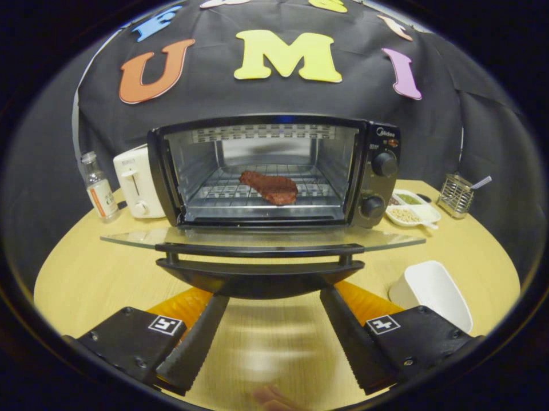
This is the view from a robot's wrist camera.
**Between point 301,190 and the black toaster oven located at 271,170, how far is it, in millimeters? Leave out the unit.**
117

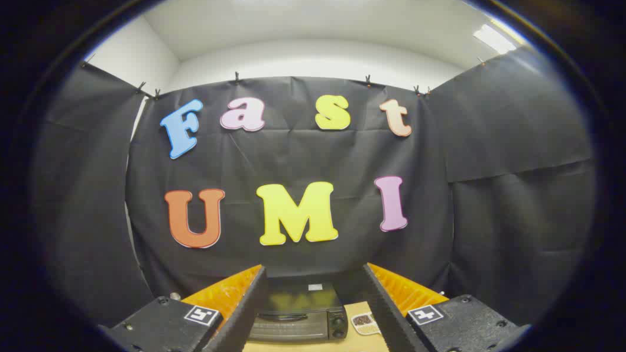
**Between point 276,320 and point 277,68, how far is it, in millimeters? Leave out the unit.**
1426

